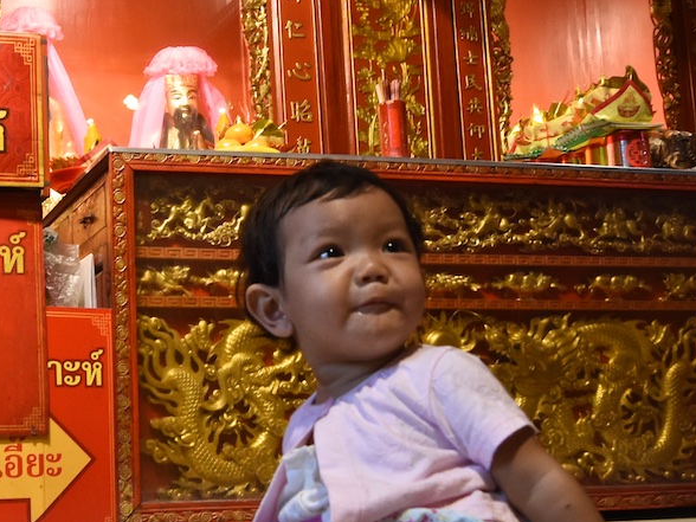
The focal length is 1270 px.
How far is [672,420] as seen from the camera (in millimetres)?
4018

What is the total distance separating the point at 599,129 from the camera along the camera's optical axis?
4554 millimetres

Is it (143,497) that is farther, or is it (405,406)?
(143,497)

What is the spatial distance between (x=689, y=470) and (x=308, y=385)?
4.20 feet

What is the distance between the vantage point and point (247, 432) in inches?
137

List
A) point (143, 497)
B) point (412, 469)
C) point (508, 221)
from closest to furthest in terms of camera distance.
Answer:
point (412, 469) → point (143, 497) → point (508, 221)

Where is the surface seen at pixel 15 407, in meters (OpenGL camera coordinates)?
(-0.85, -0.38, -3.17)

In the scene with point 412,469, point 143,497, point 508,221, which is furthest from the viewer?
point 508,221

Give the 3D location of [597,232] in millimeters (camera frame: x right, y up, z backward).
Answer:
(752, 87, -4054)

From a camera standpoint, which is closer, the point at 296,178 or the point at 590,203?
the point at 296,178

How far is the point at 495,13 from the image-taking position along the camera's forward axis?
21.4 feet

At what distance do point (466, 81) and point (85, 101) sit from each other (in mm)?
1912

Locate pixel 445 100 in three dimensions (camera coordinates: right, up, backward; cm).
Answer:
(46, 78, -629)

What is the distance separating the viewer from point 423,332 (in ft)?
12.3

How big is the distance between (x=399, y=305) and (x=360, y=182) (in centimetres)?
12

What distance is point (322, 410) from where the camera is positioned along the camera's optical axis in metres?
1.23

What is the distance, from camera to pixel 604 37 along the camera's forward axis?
701 centimetres

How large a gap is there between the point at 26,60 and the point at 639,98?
89.1 inches

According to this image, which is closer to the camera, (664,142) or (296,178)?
(296,178)

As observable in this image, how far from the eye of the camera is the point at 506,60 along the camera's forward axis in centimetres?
647

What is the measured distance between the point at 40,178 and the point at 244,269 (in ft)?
6.82

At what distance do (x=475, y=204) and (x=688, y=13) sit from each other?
3.55 meters

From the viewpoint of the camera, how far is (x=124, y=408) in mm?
3328
